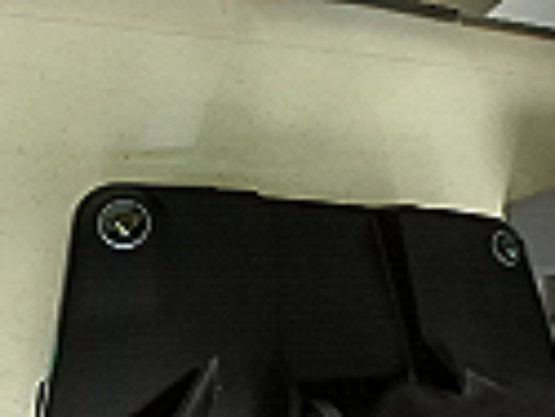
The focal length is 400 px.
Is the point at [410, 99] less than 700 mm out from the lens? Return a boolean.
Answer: False
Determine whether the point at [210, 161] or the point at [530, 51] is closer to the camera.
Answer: The point at [210, 161].
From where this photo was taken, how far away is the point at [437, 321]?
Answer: 524 mm.
